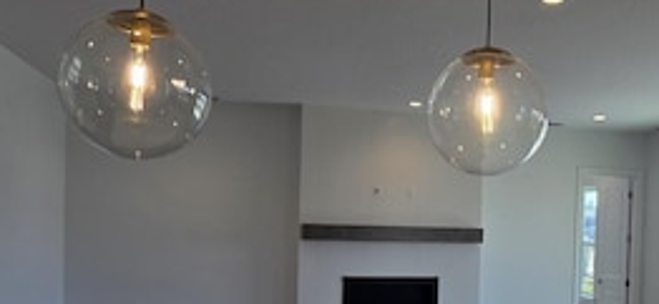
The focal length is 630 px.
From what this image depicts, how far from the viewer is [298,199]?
23.4 feet

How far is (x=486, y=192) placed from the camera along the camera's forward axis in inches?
297

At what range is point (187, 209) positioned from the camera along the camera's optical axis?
23.4ft

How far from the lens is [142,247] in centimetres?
705

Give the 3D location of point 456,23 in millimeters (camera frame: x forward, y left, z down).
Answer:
(3960, -817, -785)

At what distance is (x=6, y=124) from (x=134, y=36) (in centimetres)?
413

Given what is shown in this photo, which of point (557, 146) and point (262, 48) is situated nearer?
point (262, 48)

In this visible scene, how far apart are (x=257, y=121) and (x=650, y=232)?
16.3ft

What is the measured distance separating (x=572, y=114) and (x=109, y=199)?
16.5 feet

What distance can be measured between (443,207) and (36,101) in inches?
161

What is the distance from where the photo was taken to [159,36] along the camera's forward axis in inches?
71.9

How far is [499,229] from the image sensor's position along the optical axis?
750cm

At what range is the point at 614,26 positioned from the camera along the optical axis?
378 cm

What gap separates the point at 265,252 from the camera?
7.17 m

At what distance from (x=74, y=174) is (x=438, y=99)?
233 inches

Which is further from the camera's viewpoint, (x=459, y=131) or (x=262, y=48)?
(x=262, y=48)

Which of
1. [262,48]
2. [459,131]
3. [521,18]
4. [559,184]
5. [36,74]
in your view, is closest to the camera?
[459,131]

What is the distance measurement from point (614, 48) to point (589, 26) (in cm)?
56

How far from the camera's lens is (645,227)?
7415 mm

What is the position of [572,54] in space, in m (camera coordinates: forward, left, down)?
(4.41, -1.76, -0.70)

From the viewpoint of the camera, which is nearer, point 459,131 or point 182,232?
point 459,131

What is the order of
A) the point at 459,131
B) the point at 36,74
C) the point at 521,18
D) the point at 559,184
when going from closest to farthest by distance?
the point at 459,131 < the point at 521,18 < the point at 36,74 < the point at 559,184

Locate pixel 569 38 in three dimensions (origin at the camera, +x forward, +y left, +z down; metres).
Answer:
(4.09, -1.61, -0.75)
